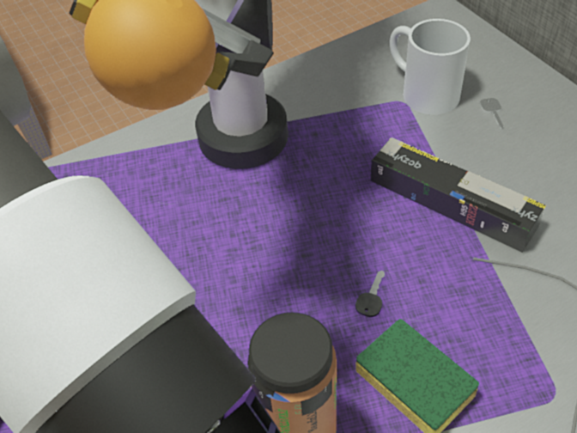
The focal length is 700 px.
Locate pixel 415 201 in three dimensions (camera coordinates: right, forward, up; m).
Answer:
(0.141, 0.781, 0.017)

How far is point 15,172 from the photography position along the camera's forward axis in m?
0.226

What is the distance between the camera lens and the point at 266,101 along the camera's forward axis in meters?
0.852

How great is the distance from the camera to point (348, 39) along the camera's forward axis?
0.982m

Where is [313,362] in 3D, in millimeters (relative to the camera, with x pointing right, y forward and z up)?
(18, 492, -102)

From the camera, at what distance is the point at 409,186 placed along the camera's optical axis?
0.770m

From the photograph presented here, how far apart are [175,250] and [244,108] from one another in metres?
0.174

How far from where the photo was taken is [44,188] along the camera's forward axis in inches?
8.51

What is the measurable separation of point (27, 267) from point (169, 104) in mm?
190

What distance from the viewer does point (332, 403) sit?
53.9 centimetres

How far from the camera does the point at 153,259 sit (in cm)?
22.6

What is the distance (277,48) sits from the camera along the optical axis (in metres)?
2.231

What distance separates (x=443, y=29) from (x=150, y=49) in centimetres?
58.7

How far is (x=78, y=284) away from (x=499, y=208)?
58.9 cm

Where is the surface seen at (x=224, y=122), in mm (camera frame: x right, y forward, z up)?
(-73, 804, 107)

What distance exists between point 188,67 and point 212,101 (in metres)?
0.437

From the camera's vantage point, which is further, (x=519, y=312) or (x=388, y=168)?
(x=388, y=168)

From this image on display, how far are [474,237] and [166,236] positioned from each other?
1.089 ft

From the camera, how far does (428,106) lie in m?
0.865
